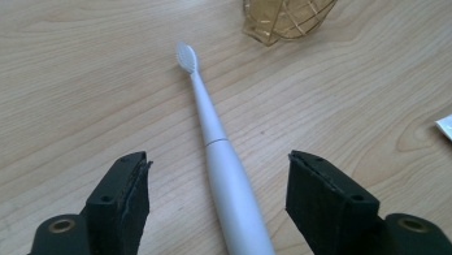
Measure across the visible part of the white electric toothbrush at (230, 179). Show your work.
Real size ~ 2.3 cm
Opposite edges: (210, 186), (246, 174)
Size in pixels = sqrt((246 - 210)**2 + (186 - 174)**2) = 38 px
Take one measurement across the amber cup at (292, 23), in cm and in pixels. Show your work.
Real size ~ 6.1 cm
Opposite edges: (244, 23), (320, 23)
Size in pixels = 320 - 244 = 76 px
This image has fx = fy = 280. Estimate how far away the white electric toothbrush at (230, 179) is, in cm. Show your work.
Depth = focal length * real size / size in pixels = 280 * 2.3 / 38 = 16.9 cm
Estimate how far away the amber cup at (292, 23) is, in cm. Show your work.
Depth = focal length * real size / size in pixels = 280 * 6.1 / 76 = 22.5 cm
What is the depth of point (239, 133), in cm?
20.2
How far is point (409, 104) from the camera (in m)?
0.221
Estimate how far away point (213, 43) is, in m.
0.230
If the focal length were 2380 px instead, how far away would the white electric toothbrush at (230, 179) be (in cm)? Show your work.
Depth = focal length * real size / size in pixels = 2380 * 2.3 / 38 = 144.1 cm
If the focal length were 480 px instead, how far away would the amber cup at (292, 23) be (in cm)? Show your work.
Depth = focal length * real size / size in pixels = 480 * 6.1 / 76 = 38.5 cm
